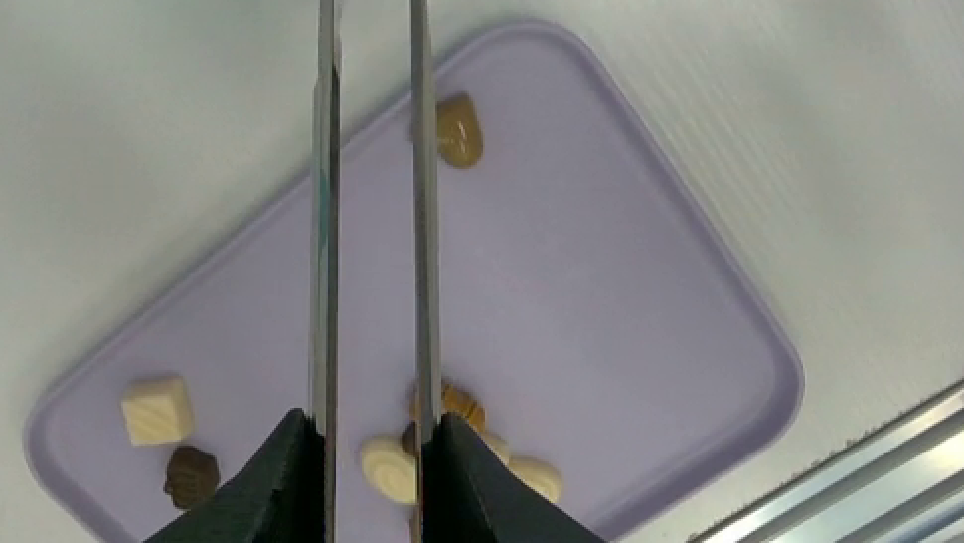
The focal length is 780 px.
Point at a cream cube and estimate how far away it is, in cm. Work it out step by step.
Pixel: (158, 406)
Opposite edges: (125, 417), (192, 406)
Apparent size = sqrt((192 - 125)^2 + (417 - 406)^2) = 68 px
Physical size: about 2.9 cm
Distance = focal length * physical size / apparent size = 780 * 2.9 / 68 = 33.3 cm
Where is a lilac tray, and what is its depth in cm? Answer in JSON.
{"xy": [617, 347], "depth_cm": 34.4}
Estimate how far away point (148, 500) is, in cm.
37.4
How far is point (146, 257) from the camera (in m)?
0.337
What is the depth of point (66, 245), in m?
0.336
